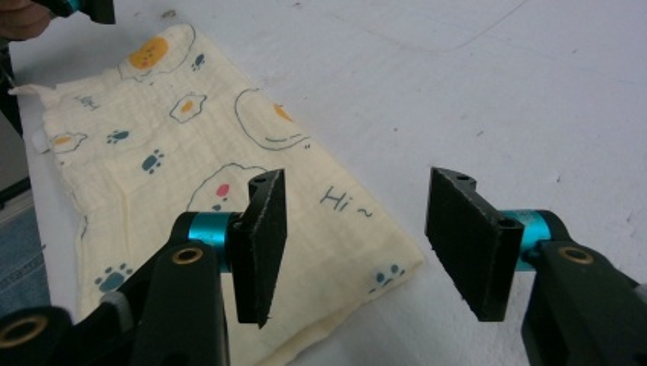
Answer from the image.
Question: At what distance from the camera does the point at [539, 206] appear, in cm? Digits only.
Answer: 14.3

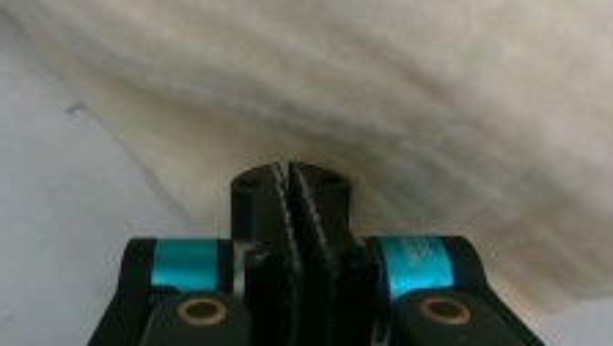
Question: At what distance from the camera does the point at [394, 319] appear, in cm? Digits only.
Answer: 7.1

